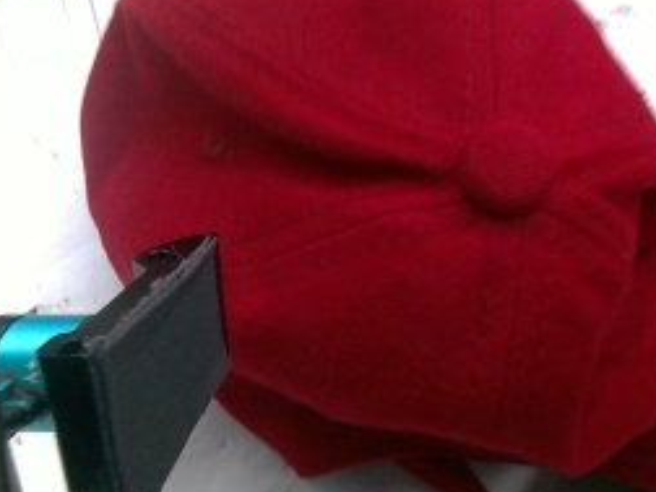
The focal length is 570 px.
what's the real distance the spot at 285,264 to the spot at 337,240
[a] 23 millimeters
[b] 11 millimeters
[b]

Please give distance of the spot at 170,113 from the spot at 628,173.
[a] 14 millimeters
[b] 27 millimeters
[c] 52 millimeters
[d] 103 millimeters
[d]

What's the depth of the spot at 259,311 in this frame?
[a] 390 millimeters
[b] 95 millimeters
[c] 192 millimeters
[b]

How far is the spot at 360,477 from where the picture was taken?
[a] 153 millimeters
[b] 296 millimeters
[a]

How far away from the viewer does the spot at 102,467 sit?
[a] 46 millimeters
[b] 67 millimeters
[b]

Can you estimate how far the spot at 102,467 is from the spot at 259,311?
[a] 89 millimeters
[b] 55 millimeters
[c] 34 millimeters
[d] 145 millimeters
[c]

